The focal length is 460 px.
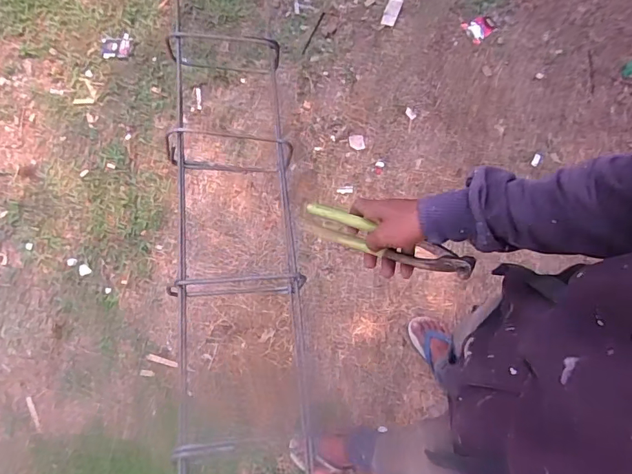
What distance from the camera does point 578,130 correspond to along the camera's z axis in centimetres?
156.4

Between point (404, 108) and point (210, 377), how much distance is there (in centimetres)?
106.1

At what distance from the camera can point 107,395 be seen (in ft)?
4.45

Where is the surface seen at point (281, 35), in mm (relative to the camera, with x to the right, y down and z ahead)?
(-123, -717, 1643)

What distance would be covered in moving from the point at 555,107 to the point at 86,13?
1.73 meters

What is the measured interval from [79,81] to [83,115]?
0.14 m

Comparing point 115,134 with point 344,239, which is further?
point 115,134

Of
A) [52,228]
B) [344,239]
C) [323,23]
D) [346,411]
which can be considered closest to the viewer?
[344,239]

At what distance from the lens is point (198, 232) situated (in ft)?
4.74

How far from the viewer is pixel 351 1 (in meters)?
1.66

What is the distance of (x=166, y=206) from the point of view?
1.48 metres

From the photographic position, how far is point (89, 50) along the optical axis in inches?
66.37

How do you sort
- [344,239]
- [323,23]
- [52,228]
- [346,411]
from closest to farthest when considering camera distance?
[344,239] → [346,411] → [52,228] → [323,23]

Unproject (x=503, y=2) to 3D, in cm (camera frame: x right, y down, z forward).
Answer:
(67.1, -84.3, 165.4)

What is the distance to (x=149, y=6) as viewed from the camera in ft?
5.67

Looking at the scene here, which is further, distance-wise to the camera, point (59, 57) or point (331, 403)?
point (59, 57)

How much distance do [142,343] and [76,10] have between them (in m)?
1.28

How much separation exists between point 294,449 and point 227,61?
1.26 meters

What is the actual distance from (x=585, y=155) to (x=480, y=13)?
0.62 metres

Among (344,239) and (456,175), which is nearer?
(344,239)

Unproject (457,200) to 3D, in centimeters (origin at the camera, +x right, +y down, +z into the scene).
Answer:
(14.8, -3.8, 48.5)

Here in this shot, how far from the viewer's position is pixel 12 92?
5.405 feet

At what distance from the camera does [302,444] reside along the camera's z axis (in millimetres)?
1292
